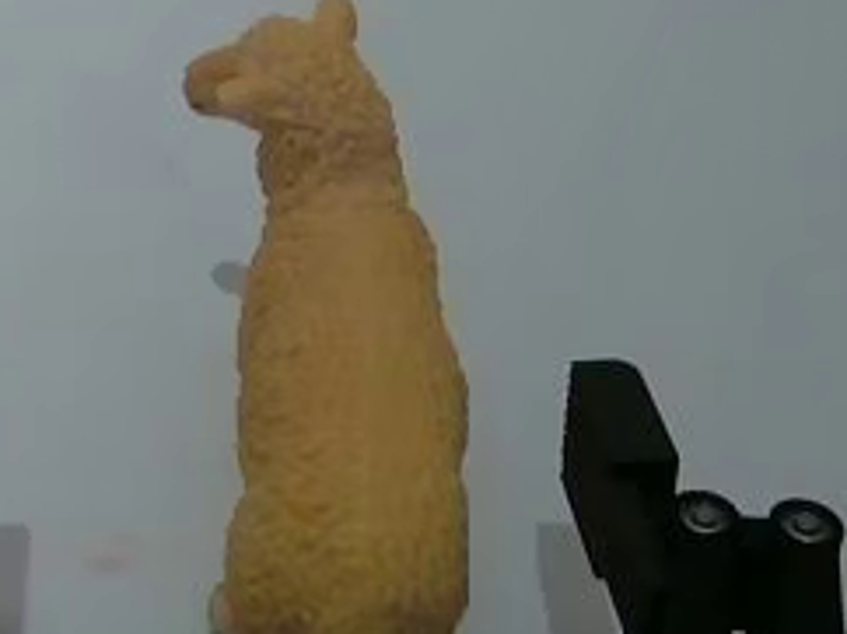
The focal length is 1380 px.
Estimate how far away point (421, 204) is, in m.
0.251
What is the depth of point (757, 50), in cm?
28.5
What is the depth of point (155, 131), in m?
0.256
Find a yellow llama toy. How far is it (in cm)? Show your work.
Pixel: (341, 362)
Edge pixels: (237, 351), (454, 340)
Apparent span = √((454 - 237)² + (351 - 340)²) = 217 px
Physical span ≈ 2.6 cm
Distance = focal length × physical span / apparent span = 1380 × 2.6 / 217 = 16.5 cm
